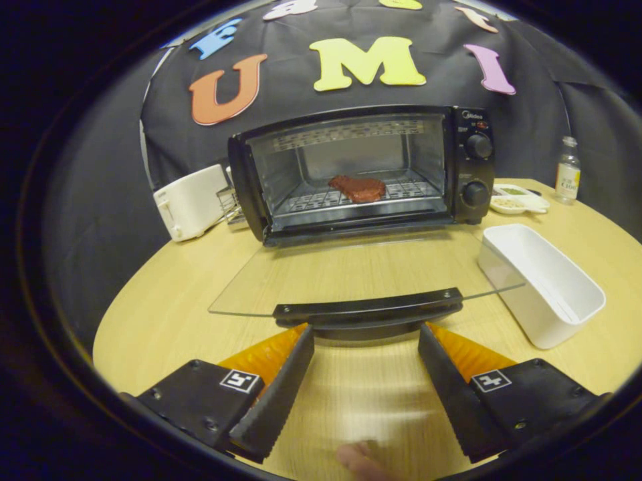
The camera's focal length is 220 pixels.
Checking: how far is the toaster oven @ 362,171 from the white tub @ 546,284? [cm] 40.4
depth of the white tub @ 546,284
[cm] 12.1
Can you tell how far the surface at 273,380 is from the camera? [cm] 7.9
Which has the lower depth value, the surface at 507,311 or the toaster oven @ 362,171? surface at 507,311
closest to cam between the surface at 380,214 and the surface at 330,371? surface at 330,371
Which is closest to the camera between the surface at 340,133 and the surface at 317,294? surface at 317,294
